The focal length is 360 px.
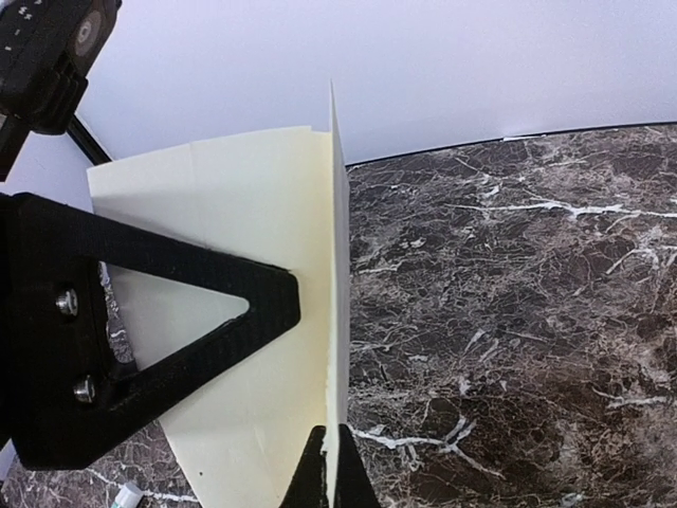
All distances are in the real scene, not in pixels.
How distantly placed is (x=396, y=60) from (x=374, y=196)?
183 mm

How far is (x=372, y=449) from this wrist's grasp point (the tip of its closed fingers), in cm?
18.6

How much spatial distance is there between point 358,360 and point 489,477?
15.1 centimetres

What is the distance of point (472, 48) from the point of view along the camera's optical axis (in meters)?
0.375

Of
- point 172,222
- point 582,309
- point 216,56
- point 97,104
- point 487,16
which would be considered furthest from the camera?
point 97,104

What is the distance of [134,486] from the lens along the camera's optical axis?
294mm

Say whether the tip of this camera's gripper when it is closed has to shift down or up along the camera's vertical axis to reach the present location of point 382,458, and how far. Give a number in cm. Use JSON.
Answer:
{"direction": "down", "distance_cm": 10.0}

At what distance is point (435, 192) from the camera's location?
414mm

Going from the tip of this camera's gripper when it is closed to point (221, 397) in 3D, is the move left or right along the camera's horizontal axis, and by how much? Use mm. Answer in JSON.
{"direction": "left", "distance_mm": 32}

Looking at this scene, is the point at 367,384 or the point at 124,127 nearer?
the point at 367,384

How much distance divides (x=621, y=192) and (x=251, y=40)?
0.503 metres

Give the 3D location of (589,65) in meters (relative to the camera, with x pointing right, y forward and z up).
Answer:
(0.327, 0.329, 0.238)

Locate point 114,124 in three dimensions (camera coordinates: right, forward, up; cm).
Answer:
(-45.0, 63.9, 27.5)

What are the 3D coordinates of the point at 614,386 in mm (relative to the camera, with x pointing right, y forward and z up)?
(203, 191, -94)

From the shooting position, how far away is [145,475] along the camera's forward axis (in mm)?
309

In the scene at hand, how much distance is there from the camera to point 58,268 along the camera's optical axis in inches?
2.50

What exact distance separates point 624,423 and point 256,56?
0.584 metres

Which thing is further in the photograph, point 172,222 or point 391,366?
point 391,366

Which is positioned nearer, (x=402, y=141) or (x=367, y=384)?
(x=367, y=384)

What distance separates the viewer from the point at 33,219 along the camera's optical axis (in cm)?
5.9

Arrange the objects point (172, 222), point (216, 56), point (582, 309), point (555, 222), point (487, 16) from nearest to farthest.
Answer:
point (172, 222) < point (582, 309) < point (555, 222) < point (487, 16) < point (216, 56)

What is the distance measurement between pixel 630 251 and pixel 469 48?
0.984 ft

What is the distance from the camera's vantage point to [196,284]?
8.7 cm

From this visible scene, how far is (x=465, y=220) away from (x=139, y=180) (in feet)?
1.110

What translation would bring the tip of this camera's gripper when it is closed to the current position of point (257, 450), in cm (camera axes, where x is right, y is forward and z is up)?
(-2.3, 0.8, -1.0)

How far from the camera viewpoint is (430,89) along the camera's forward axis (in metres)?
0.437

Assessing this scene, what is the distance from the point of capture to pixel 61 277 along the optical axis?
0.210 ft
